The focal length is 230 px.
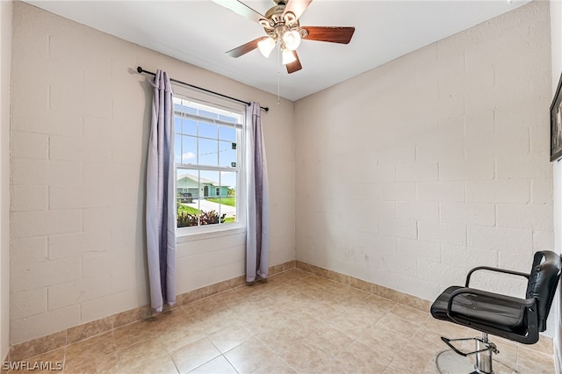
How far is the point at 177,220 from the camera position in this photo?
2.62 m

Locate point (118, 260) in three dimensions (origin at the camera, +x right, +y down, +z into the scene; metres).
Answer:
(-1.50, 0.68, 2.14)

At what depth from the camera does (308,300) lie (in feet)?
8.61

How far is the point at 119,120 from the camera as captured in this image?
85.9 inches

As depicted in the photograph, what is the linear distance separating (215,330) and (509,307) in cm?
221

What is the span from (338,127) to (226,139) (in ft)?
5.00

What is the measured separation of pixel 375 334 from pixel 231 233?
6.18 ft

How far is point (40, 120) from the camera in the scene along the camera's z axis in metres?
1.81

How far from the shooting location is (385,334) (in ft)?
6.55

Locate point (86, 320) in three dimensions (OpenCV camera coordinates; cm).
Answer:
(-165, 113, 197)

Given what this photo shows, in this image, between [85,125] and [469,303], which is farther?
[85,125]

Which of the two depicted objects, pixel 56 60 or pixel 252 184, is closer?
pixel 56 60

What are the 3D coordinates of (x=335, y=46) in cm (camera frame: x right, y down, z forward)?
(55, -142, 235)

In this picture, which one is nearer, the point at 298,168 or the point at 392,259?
the point at 392,259

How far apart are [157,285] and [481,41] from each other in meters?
3.71

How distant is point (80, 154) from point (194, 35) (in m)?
1.46

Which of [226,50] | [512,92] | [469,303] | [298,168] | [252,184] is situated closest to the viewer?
[469,303]

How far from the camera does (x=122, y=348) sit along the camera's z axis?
1.83 m

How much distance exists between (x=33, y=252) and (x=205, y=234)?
1388 mm

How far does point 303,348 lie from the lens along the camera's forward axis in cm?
183

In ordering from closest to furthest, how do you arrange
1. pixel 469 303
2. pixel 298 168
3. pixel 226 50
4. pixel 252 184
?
pixel 469 303, pixel 226 50, pixel 252 184, pixel 298 168

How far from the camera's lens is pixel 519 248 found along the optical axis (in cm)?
187

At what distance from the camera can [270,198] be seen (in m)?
3.43
